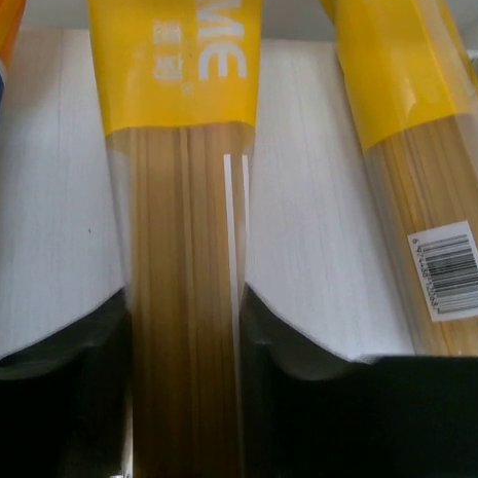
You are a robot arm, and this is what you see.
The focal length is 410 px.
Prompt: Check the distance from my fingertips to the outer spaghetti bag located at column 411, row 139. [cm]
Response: 11.7 centimetres

